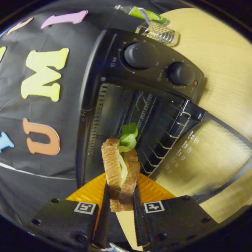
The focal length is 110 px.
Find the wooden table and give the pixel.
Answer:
[244,91]

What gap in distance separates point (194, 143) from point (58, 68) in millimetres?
710

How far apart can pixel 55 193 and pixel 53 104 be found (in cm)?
80.3

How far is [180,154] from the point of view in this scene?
0.732 feet

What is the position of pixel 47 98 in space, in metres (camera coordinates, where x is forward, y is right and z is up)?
(0.517, -0.453, 0.189)

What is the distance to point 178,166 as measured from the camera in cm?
21.9

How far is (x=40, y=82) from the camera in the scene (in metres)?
0.464

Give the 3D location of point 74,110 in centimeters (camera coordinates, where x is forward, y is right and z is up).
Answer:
(58.7, -29.0, 10.5)

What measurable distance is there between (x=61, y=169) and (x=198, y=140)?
2.985ft

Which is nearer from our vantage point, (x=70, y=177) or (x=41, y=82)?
(x=41, y=82)

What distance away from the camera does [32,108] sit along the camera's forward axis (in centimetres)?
51.1

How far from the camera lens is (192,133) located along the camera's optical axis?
206 mm

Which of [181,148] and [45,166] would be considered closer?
[181,148]

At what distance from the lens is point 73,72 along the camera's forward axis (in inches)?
19.57

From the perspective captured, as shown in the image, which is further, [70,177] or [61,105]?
[70,177]

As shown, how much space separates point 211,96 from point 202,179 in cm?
18.2

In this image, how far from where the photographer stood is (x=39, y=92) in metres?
0.487

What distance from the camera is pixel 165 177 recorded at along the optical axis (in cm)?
24.5
